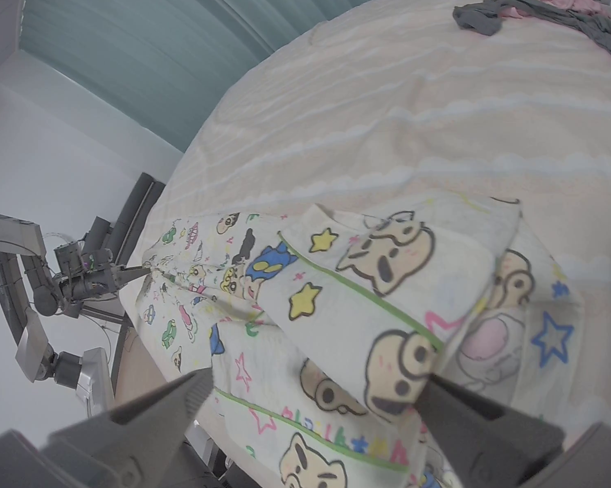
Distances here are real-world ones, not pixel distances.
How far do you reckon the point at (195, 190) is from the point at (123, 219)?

1970 millimeters

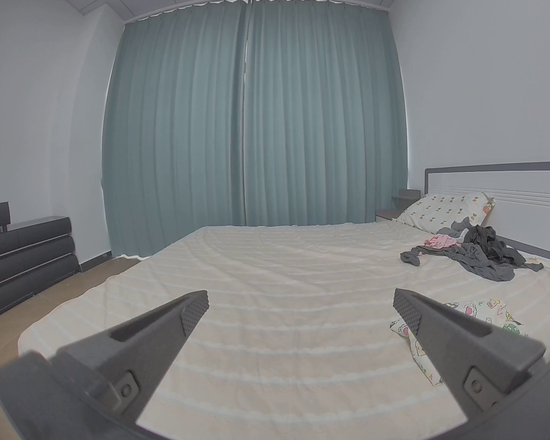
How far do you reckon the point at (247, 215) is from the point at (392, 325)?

1551 millimeters

